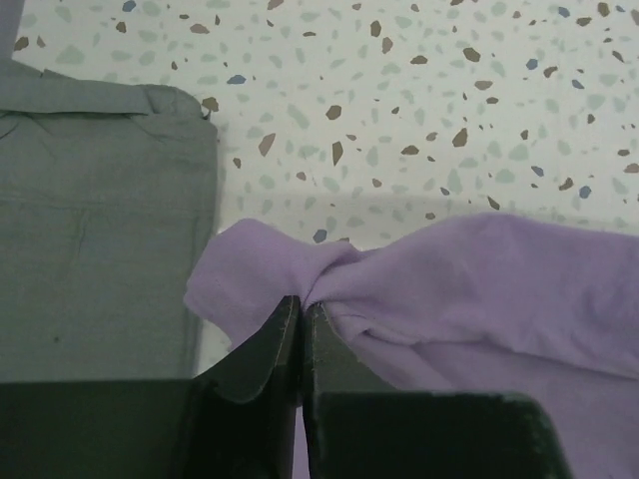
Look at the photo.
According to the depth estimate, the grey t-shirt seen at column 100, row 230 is 361 millimeters from the camera.
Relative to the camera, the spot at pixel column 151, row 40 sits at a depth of 414 millimeters.
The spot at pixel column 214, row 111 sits 407 millimeters from the camera.
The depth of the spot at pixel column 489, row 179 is 415 millimeters.
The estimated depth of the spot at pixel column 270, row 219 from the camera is 395 millimeters.
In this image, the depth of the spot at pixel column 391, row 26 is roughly 435 millimeters.
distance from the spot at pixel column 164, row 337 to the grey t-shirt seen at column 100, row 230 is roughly 118 millimeters
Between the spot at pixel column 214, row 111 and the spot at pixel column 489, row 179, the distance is 301 millimeters.
